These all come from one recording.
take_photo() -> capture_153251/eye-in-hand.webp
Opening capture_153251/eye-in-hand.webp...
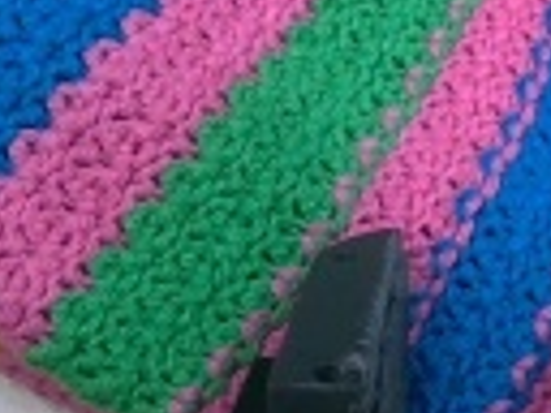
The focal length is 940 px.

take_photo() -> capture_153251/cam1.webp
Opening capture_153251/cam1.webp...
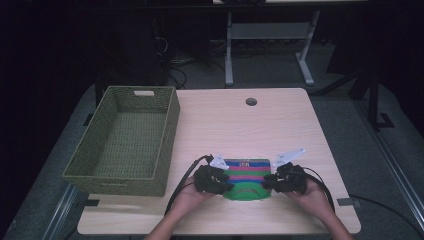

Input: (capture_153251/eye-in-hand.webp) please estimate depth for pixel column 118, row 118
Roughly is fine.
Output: 10 cm
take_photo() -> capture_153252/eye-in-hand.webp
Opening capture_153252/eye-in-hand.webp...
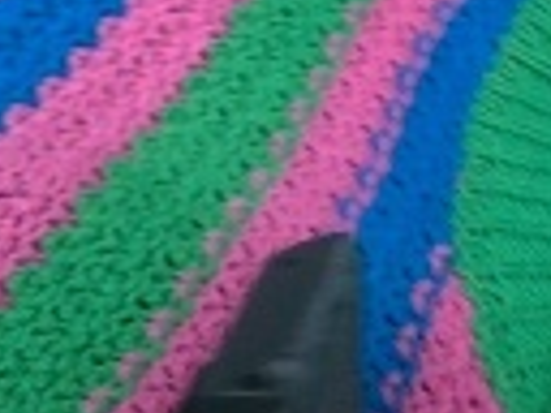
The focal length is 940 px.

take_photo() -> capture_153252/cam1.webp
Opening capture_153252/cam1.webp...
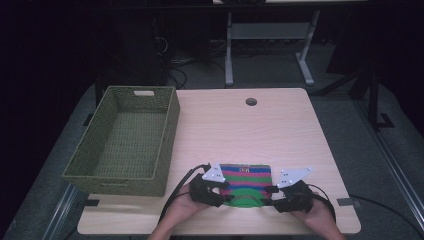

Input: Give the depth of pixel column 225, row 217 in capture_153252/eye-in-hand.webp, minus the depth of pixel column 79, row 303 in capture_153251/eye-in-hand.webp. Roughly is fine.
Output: 2 cm
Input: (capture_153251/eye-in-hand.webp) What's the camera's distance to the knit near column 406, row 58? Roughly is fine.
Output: 11 cm
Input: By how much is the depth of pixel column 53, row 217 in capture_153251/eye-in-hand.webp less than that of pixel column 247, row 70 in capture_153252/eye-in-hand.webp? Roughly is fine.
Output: 4 cm
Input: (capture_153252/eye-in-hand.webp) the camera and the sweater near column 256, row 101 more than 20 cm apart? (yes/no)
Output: No
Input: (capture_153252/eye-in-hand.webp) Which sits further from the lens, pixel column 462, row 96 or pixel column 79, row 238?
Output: Pixel column 462, row 96
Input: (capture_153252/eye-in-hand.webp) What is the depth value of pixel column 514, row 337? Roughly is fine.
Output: 12 cm
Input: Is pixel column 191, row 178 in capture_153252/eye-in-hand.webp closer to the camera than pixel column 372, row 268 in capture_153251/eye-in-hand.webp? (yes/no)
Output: No
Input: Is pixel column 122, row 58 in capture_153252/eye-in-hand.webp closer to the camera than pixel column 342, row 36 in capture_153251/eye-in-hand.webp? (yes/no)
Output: No
